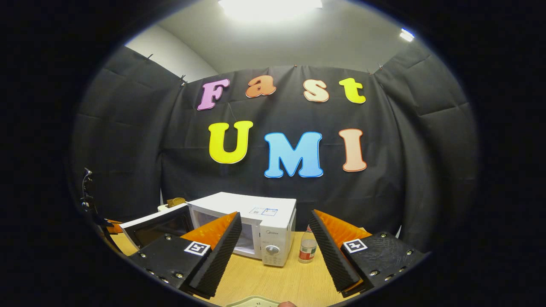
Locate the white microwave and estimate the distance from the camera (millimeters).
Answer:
<260, 217>, 385 mm
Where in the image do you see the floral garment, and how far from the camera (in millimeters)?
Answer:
not found
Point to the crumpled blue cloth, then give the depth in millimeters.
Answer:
can't see any crumpled blue cloth
